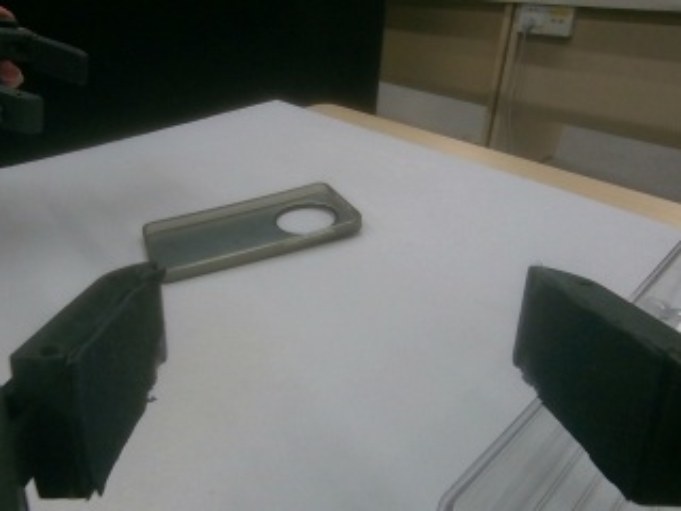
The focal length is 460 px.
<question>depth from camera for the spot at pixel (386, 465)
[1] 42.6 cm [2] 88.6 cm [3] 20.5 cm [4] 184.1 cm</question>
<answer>[3] 20.5 cm</answer>
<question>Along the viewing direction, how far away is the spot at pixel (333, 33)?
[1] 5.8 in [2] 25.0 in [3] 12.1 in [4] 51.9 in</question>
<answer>[4] 51.9 in</answer>
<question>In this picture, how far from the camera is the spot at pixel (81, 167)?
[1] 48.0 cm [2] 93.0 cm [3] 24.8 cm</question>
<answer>[1] 48.0 cm</answer>
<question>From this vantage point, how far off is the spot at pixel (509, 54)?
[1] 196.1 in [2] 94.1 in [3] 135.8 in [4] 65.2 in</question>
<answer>[4] 65.2 in</answer>
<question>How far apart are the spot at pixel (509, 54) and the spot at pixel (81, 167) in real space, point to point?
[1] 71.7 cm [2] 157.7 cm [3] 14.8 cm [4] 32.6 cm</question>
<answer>[2] 157.7 cm</answer>
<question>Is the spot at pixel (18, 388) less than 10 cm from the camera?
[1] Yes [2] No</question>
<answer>[1] Yes</answer>
